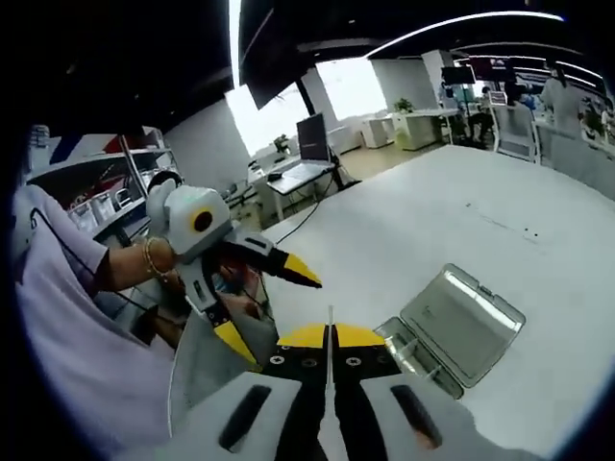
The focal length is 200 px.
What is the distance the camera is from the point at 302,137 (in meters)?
1.02

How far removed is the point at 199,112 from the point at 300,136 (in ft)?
14.23

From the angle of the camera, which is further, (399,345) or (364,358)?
(399,345)

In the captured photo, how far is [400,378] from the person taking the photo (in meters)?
0.05

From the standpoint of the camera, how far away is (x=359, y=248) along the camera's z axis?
1.684ft

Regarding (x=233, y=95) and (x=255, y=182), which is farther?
(x=233, y=95)

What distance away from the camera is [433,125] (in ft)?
11.41

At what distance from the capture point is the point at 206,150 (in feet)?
12.73

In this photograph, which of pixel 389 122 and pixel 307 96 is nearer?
pixel 307 96

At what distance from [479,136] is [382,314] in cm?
471.9

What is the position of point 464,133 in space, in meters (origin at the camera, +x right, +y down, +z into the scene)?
(3.061, -2.184, 3.180)

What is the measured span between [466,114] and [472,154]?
3.55 meters

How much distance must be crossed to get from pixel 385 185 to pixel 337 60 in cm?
518.4

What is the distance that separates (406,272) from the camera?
0.39 m

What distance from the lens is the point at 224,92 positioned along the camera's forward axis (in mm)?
3449

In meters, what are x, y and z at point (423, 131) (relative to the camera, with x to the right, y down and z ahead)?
(2.093, -2.147, 3.459)

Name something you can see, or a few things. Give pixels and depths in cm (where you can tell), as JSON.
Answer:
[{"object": "desk", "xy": [461, 230], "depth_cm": 41.8}, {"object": "thin pale divider", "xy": [330, 319]}, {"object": "clear plastic case", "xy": [452, 331]}]

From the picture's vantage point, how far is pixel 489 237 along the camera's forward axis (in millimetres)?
359
